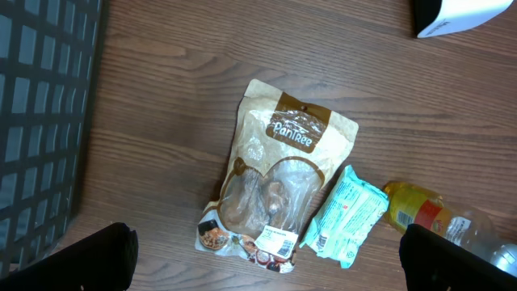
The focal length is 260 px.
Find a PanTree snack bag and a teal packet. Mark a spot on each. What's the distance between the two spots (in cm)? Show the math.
PanTree snack bag: pixel (295, 137), depth ≈ 33.2 cm
Teal packet: pixel (356, 204), depth ≈ 33.5 cm
Difference in the image plane ≈ 11.7 cm
Depth difference = 33.5 − 33.2 = 0.3 cm
Distance = √(difference in the image plane² + depth difference²) = √(11.7² + 0.3²) = 11.7 cm
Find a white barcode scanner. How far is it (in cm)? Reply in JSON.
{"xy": [444, 16], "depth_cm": 29.3}
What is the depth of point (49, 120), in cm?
22.7
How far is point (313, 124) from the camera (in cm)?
33.1
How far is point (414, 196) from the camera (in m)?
0.318
